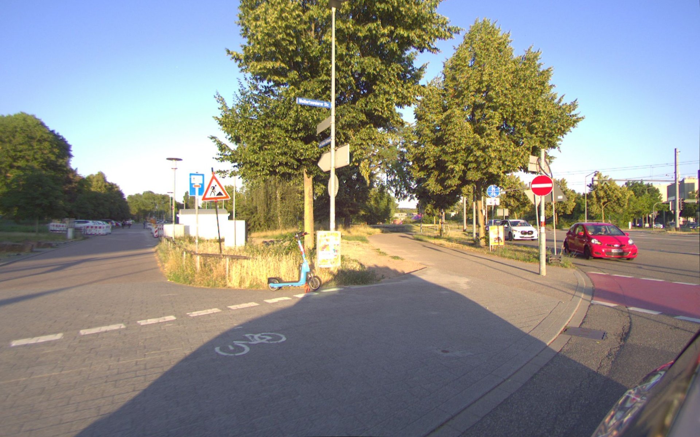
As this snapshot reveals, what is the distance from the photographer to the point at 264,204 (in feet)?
110

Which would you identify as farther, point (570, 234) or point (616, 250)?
point (570, 234)

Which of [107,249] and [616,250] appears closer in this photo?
[616,250]

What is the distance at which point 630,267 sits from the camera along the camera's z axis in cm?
1132

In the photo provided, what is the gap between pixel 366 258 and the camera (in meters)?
13.6

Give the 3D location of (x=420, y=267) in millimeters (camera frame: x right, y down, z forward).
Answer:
(2381, 1627, 11501)

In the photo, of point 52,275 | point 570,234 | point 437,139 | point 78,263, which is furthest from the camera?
point 437,139

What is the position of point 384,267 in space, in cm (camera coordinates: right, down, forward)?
(122, 159, 1129)

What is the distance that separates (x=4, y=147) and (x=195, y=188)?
210 feet

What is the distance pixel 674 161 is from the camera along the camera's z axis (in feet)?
127

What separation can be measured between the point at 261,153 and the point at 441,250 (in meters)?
9.70

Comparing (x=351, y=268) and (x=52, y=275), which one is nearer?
(x=351, y=268)

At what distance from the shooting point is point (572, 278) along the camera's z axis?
378 inches

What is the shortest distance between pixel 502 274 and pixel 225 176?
28.6 ft

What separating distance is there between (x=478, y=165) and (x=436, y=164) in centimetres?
213

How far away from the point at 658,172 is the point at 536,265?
40.1 metres

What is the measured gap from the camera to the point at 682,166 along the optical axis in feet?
126

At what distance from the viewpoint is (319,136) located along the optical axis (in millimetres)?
11495

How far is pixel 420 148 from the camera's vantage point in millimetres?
18480

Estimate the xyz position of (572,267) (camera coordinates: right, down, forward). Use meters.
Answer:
(7.23, 1.64, 11.52)

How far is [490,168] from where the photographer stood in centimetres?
1758

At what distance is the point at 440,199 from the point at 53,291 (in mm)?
25849

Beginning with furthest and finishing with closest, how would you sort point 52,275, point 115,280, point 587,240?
point 587,240 > point 52,275 > point 115,280
